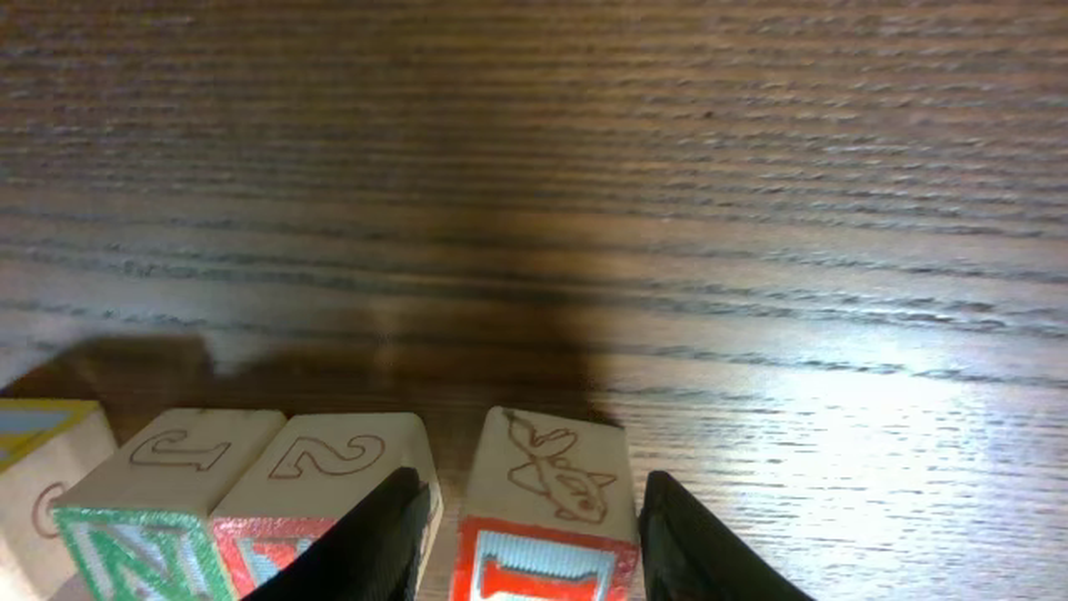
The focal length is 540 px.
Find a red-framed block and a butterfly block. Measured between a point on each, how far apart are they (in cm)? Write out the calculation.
Red-framed block: at (536, 561), depth ~ 8.6 cm
Butterfly block: at (551, 520), depth ~ 8.7 cm
Gap across the image ~ 0.7 cm
Depth gap = 8.7 - 8.6 = 0.1 cm
Distance = sqrt(gap across the image**2 + depth gap**2) = sqrt(0.7**2 + 0.1**2) = 0.7 cm
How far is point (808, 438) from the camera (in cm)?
11.1
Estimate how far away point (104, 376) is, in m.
0.121
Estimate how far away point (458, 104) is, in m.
0.093
